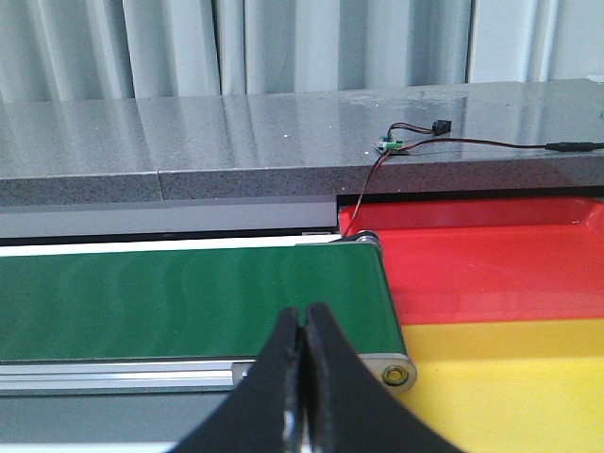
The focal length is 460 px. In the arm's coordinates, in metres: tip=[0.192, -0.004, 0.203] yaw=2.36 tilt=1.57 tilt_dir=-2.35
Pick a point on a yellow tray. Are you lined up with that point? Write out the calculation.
Yellow tray: at (516, 387)
Where the gripper would land, going straight down: below the picture
Offset right in the picture: about 0.142 m
Offset up in the picture: about 0.183 m
Picture right, in the arm's axes = (cos(yaw), sin(yaw)) = (cos(2.36), sin(2.36)) = (-0.710, 0.704)
Picture up, in the arm's axes = (-sin(yaw), cos(yaw)) = (-0.704, -0.710)
Move = offset right * picture right + offset up * picture up = 0.142 * (-0.710, 0.704) + 0.183 * (-0.704, -0.710) = (-0.230, -0.030) m
New position = tip + move = (0.192, -0.004) + (-0.230, -0.030) = (-0.038, -0.034) m
Length of the move = sqrt((-0.230)^2 + (-0.030)^2) = 0.232 m
Lined up (within 0.02 m)? 0.232 >= 0.02, so no
